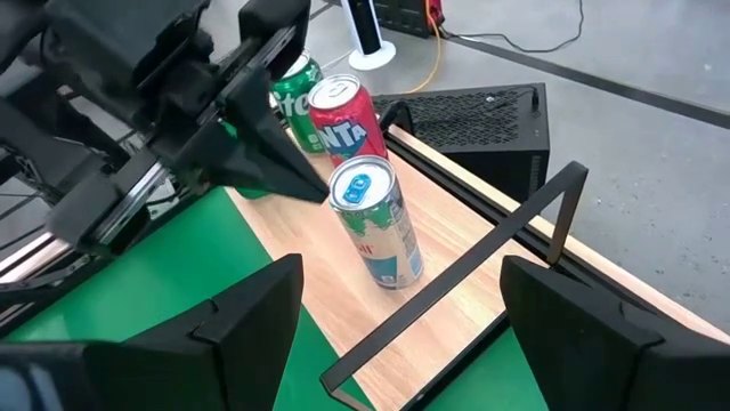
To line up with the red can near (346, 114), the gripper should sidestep left.
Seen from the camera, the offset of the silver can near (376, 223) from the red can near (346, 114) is 2.8 centimeters right, 10.2 centimeters down and 9.0 centimeters back.
